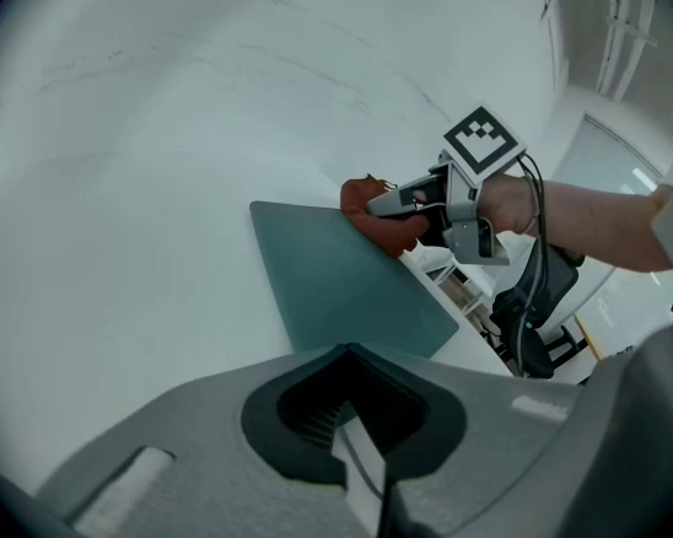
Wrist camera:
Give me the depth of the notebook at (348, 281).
15.8cm.
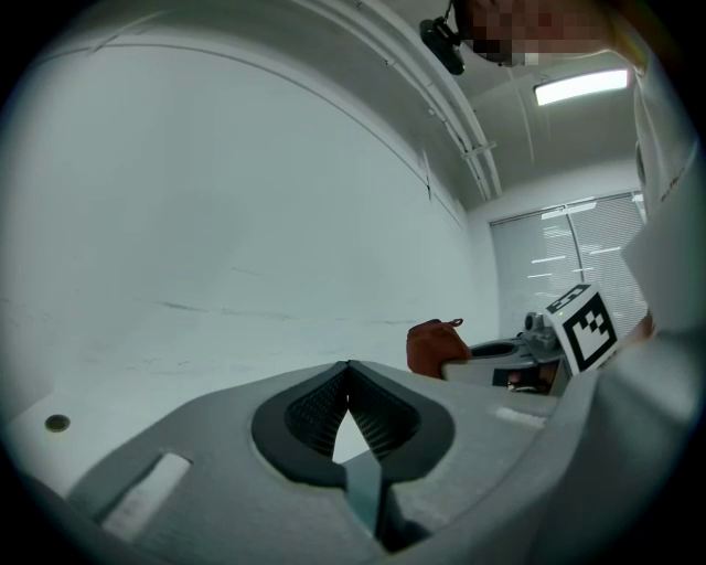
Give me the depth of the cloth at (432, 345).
18.2cm.
